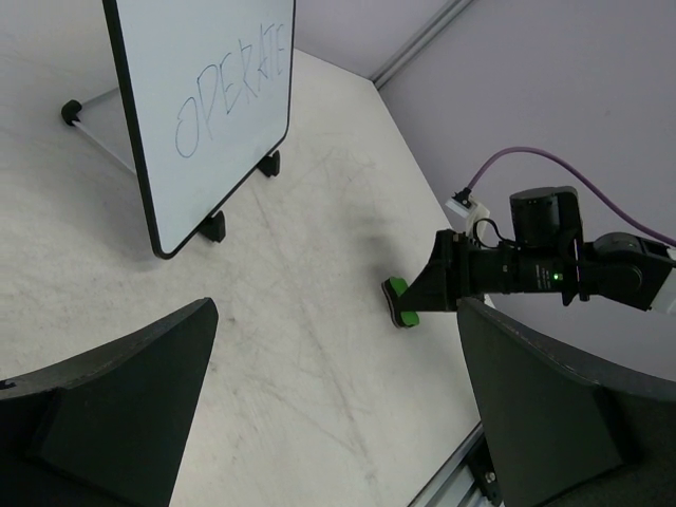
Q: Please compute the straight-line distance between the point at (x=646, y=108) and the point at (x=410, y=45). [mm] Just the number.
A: 491
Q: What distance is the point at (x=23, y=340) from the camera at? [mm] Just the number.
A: 267
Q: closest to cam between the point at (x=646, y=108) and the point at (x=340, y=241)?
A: point at (x=340, y=241)
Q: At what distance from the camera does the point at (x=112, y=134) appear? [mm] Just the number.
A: 390
